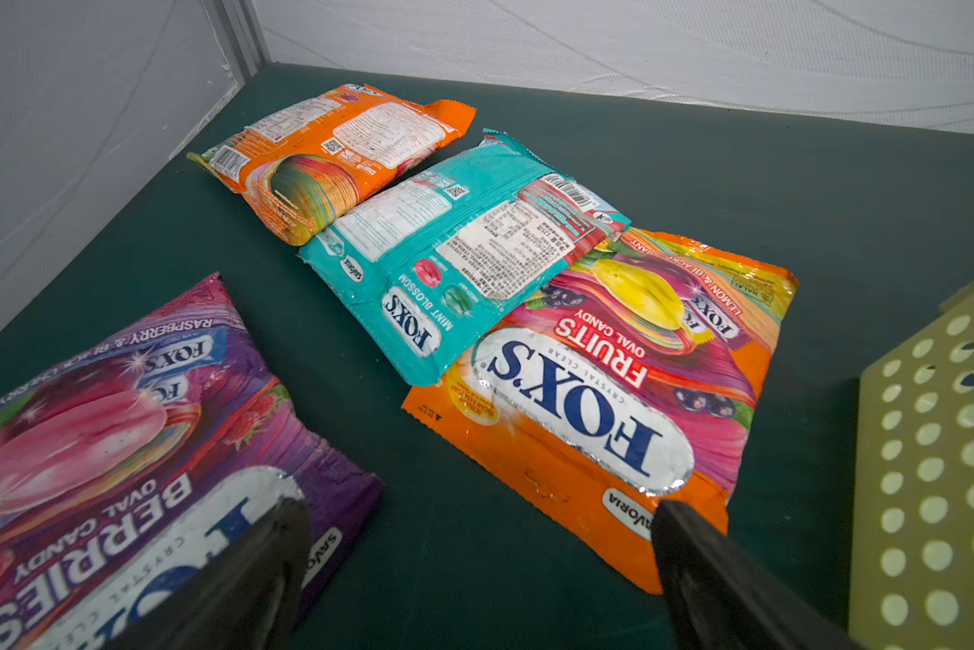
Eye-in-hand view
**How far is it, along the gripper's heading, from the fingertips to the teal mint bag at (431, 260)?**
117 millimetres

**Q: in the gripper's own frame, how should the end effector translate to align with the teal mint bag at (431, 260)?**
26 millimetres to the left, 26 millimetres up

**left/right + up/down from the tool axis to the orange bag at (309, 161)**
115 millimetres to the left, 64 millimetres up

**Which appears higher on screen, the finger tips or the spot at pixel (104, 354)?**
the spot at pixel (104, 354)

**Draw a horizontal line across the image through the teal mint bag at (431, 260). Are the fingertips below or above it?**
below

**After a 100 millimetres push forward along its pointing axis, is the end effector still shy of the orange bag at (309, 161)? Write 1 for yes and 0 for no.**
1

